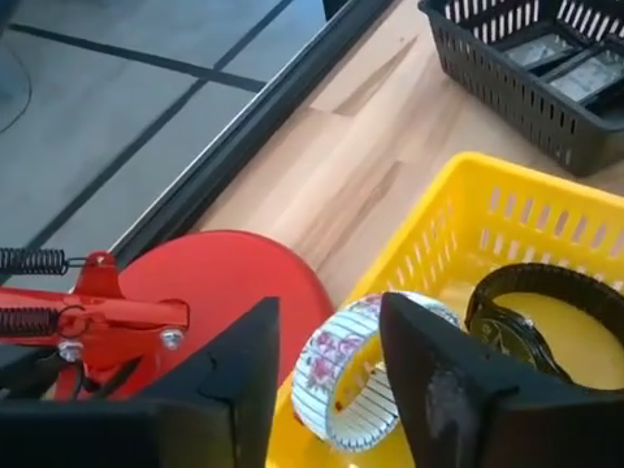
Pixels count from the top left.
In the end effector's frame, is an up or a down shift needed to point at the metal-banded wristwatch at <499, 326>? Down.
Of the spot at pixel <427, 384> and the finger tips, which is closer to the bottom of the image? The spot at pixel <427, 384>.
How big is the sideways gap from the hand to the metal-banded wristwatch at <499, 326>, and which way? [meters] 0.070 meters to the right.
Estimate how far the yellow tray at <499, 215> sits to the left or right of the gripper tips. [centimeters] 8.1 centimeters to the right.
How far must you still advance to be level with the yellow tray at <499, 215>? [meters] About 0.085 meters.
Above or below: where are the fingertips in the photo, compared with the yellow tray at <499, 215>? Below.
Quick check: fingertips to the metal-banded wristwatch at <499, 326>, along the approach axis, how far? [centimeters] About 4.7 centimeters.
